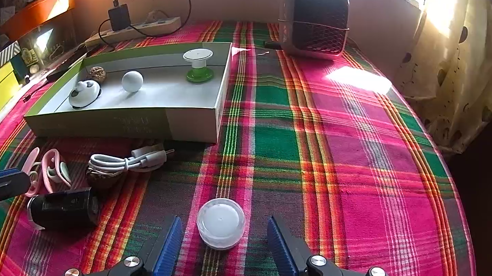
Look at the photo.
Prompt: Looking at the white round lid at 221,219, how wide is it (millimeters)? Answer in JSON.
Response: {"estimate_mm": 26}

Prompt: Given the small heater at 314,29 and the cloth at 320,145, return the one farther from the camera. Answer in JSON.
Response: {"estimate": "small heater"}

